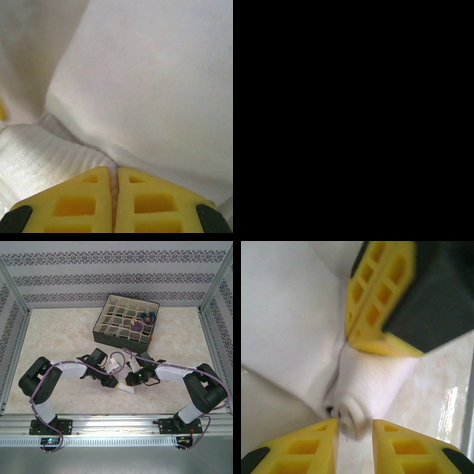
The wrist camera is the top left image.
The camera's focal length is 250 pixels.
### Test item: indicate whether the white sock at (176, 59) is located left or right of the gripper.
Right.

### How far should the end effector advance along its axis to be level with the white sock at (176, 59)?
About 13 mm.

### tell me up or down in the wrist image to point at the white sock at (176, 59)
Up.

